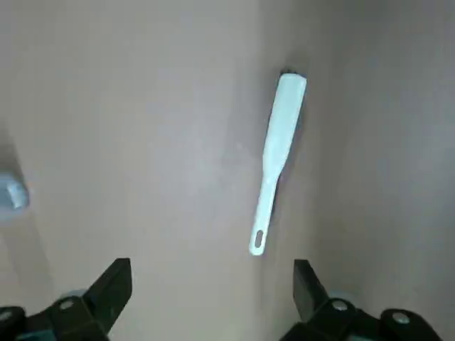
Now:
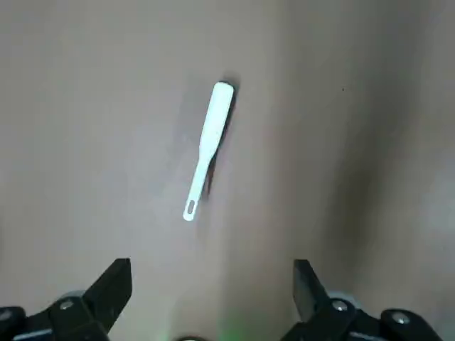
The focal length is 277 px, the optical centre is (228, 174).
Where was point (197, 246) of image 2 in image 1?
[264, 271]
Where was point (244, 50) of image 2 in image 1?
[314, 22]
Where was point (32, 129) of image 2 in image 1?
[62, 153]
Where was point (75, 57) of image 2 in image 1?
[98, 61]
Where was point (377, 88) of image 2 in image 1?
out of view
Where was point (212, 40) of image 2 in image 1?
[270, 13]
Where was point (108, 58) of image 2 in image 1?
[137, 56]
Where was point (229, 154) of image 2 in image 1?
[300, 163]
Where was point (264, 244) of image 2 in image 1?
[347, 266]
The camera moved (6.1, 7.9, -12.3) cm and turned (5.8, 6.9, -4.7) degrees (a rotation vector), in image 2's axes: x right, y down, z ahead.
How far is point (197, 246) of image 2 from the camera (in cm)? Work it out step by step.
Match in image 1: (264, 271)
Lens distortion: small
With the camera's turn undone = (264, 271) rotated by (-5.8, -6.9, 4.7) degrees = (222, 304)
Disparity in y = 304 - 246 = 58 px
Pixels from centre = 304 - 174 = 130 px
Depth = (focal length · move down - pixels from centre · move ahead) / disparity = (277 · 7.9 - 130 · (-12.3)) / 58 = (2188.3 - (-1599)) / 58 = 3787.3 / 58 = 65.3 cm
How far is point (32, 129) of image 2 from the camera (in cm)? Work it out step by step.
Match in image 1: (62, 153)
Lens distortion: small
With the camera's turn undone = (62, 153) rotated by (-5.8, -6.9, 4.7) degrees = (15, 164)
Disparity in y = 164 - 129 = 35 px
Pixels from centre = 164 - 174 = -10 px
Depth = (focal length · move down - pixels from centre · move ahead) / disparity = (277 · 7.9 - (-10) · (-12.3)) / 35 = (2188.3 - 123) / 35 = 2065.3 / 35 = 59.0 cm
